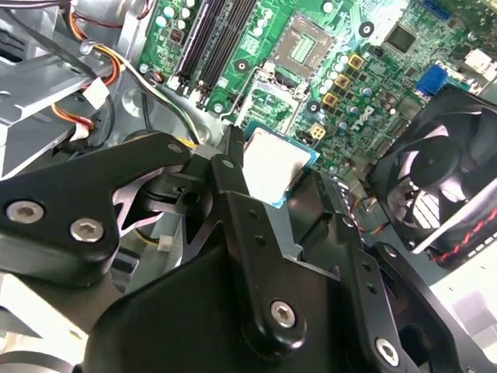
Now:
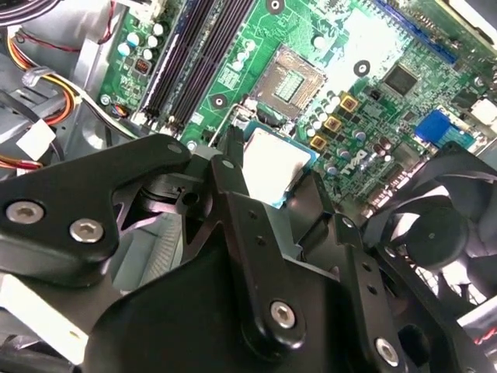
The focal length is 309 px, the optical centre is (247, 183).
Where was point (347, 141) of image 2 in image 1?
[355, 99]
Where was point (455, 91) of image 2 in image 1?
[451, 46]
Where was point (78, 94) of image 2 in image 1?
[122, 62]
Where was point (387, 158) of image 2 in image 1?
[392, 111]
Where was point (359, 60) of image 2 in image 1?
[363, 21]
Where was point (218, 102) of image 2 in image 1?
[241, 66]
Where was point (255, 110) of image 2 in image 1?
[273, 72]
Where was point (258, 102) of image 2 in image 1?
[276, 64]
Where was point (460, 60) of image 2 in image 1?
[453, 15]
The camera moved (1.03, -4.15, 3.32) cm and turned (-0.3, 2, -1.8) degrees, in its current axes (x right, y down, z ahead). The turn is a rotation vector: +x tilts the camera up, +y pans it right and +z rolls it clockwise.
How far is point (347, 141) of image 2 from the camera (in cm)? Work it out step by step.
Match in image 1: (355, 99)
Lens distortion: small
Corrected for the turn = (355, 99) rotated by (0.3, -2, 1.8) degrees = (346, 101)
Disparity in y = 101 − 141 = -40 px
Pixels from centre = 101 − 183 = -82 px
Depth = (focal length × move down − pixels from centre × move ahead) ÷ disparity = (309 × (-4.15) − (-82) × 3.32) ÷ (-40) = (-1282.35 − (-272.24)) ÷ (-40) = -1010.11 ÷ (-40) = 25.3 cm
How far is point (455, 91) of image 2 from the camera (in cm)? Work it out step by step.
Match in image 1: (451, 46)
Lens distortion: small
Corrected for the turn = (451, 46) rotated by (0.3, -2, 1.8) degrees = (440, 53)
Disparity in y = 53 − 91 = -38 px
Pixels from centre = 53 − 183 = -130 px
Depth = (focal length × move down − pixels from centre × move ahead) ÷ disparity = (309 × (-4.15) − (-130) × 3.32) ÷ (-38) = (-1282.35 − (-431.6)) ÷ (-38) = -850.75 ÷ (-38) = 22.4 cm
